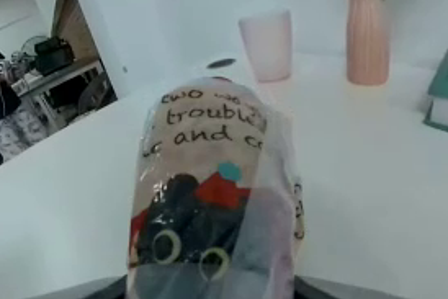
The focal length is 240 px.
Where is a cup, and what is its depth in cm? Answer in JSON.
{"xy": [267, 46], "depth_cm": 33.0}
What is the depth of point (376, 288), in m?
0.104
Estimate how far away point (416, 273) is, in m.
0.101
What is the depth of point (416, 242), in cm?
11.4
